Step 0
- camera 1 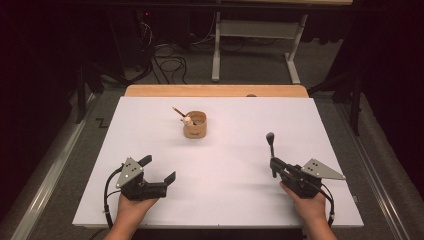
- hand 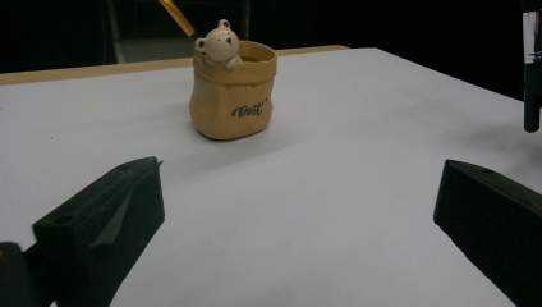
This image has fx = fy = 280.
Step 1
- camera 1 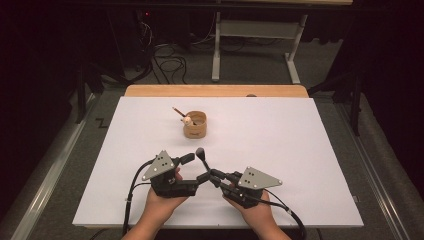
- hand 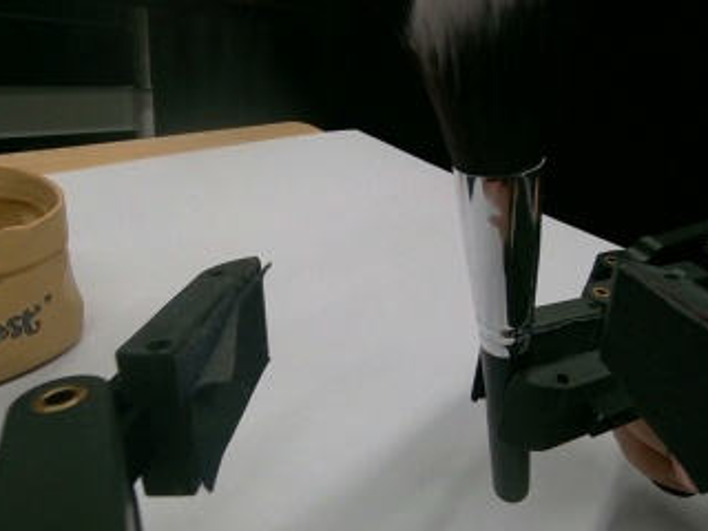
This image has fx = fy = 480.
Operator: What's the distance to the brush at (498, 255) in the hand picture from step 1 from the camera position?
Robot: Approximately 89 millimeters
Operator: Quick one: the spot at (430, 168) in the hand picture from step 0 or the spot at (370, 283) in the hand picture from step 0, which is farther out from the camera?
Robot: The spot at (430, 168) in the hand picture from step 0
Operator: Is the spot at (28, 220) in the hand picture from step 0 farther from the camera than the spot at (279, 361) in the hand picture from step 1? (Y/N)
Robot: N
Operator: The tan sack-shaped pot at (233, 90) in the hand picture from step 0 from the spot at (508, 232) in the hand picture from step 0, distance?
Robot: Approximately 211 millimeters
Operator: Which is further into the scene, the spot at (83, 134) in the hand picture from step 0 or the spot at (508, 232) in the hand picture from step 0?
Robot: The spot at (83, 134) in the hand picture from step 0
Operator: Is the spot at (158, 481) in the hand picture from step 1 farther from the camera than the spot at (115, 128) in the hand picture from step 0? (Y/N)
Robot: N
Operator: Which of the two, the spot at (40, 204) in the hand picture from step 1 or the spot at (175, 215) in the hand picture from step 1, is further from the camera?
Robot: The spot at (175, 215) in the hand picture from step 1
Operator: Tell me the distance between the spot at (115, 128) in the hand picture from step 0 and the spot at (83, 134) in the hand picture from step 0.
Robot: Approximately 27 millimeters
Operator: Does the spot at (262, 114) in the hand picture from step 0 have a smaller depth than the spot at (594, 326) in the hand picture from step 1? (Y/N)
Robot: N
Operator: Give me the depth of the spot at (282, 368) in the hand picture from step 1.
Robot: Approximately 262 millimeters
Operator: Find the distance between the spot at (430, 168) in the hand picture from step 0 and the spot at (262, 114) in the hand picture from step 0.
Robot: Approximately 175 millimeters
